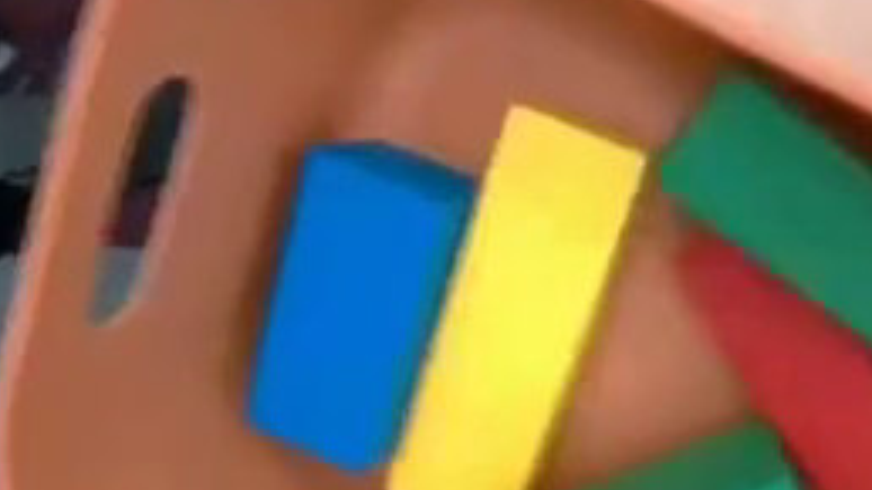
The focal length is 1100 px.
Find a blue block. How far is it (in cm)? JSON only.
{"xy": [349, 299], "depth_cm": 21.5}
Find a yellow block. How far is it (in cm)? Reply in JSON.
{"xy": [525, 315], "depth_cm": 21.8}
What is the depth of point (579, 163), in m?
0.206
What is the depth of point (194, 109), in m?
0.188
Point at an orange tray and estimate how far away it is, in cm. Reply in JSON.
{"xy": [116, 403], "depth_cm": 20.6}
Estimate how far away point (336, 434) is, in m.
0.225
